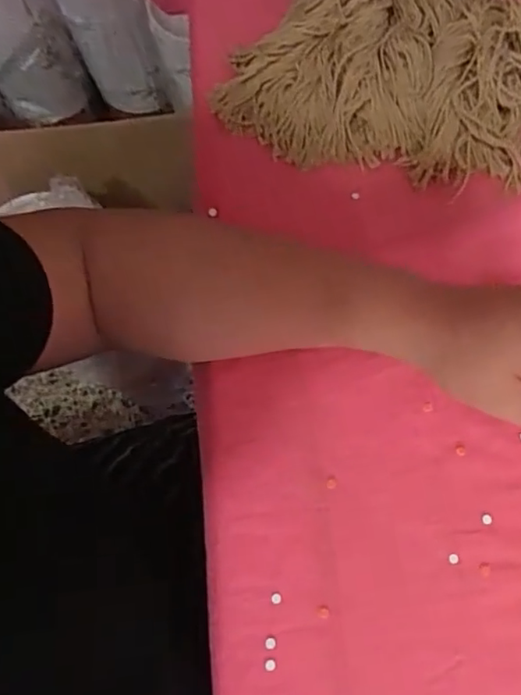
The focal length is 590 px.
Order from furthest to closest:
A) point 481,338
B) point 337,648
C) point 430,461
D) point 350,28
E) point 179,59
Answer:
point 179,59 > point 350,28 > point 430,461 > point 337,648 > point 481,338

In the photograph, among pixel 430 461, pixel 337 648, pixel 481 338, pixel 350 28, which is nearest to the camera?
pixel 481 338

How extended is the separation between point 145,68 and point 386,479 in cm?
97.6

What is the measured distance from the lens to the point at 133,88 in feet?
3.71

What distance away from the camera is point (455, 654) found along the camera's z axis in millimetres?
297

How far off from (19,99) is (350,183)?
993 mm

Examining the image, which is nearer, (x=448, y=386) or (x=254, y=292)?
(x=448, y=386)

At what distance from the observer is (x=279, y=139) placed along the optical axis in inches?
16.44

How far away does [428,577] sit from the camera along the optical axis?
0.31 metres

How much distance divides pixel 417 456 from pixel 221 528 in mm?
121

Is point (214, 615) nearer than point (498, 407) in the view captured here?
No

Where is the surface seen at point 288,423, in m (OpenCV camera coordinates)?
(0.018, 0.046, 0.349)

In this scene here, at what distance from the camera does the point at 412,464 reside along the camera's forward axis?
0.34m

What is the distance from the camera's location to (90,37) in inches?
41.47

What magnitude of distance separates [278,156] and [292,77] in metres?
0.05

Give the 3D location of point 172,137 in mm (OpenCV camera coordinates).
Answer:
(-114, -282, 821)

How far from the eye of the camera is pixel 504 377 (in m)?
0.28

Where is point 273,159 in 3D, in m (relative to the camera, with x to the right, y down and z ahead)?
(0.011, -0.133, 0.423)

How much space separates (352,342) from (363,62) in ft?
0.63

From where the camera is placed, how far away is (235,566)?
32.6cm

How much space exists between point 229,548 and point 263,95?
0.30m

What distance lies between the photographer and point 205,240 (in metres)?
0.34

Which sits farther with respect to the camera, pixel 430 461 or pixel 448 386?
pixel 430 461
